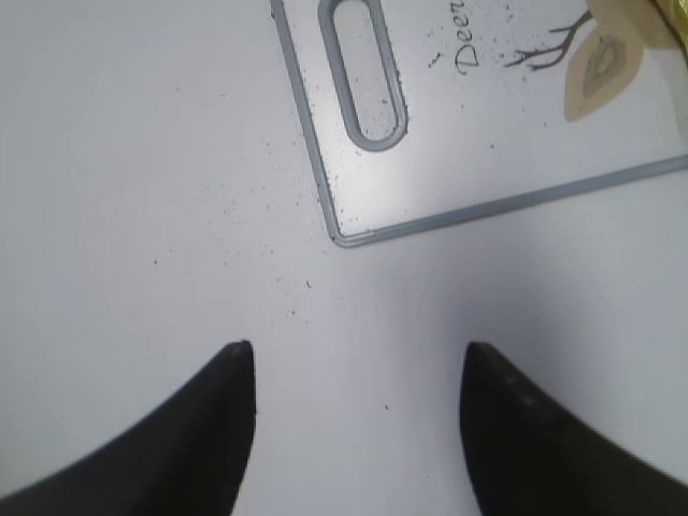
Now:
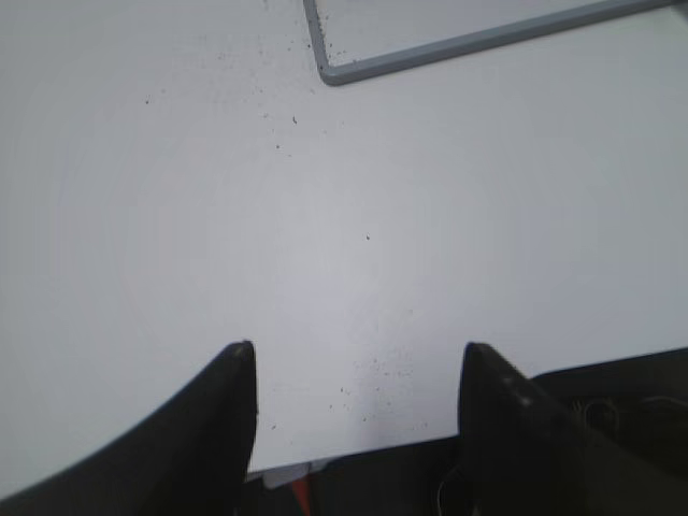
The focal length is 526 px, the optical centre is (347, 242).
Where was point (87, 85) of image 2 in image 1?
[95, 242]
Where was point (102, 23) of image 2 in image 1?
[97, 168]
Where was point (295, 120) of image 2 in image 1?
[309, 286]
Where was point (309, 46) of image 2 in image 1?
[318, 202]
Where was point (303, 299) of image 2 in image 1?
[328, 464]
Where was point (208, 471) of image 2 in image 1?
on the gripper
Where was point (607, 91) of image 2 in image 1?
[631, 265]
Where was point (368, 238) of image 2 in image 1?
[386, 408]
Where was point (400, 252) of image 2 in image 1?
[417, 423]
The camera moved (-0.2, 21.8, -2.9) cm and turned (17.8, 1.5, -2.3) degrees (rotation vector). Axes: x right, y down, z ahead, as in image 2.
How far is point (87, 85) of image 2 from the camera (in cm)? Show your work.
Same point in image 1: (95, 242)
Lens distortion: small
Corrected for the turn = (95, 242) rotated by (-17.8, -1.5, 2.3) degrees = (62, 401)
Parallax in y = 401 - 85 = 316 px
Pixels from centre = 401 - 242 = 159 px
Depth = (focal length * move down - pixels from centre * move ahead) / parallax = (526 * 21.8 - 159 * (-2.9)) / 316 = (11466.8 - (-461.1)) / 316 = 11927.9 / 316 = 37.7 cm
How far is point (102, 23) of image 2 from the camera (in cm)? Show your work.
Same point in image 1: (97, 168)
Lens distortion: small
Corrected for the turn = (97, 168) rotated by (-17.8, -1.5, 2.3) degrees = (79, 322)
Parallax in y = 322 - 23 = 299 px
Pixels from centre = 322 - 242 = 80 px
Depth = (focal length * move down - pixels from centre * move ahead) / parallax = (526 * 21.8 - 80 * (-2.9)) / 299 = (11466.8 - (-232)) / 299 = 11698.8 / 299 = 39.1 cm
